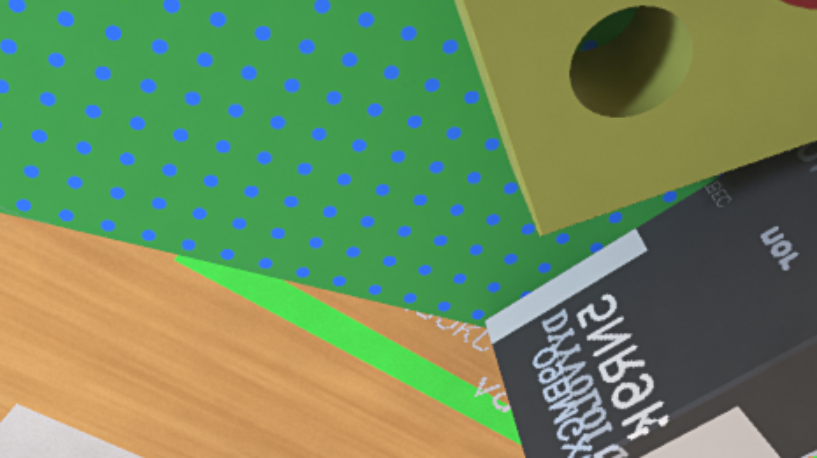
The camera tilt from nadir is 38 degrees.
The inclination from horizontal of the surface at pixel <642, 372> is 90 degrees.
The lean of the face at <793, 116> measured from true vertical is 90 degrees.
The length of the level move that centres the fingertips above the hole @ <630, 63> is 67 mm.
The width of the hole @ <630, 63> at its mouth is 21 mm.
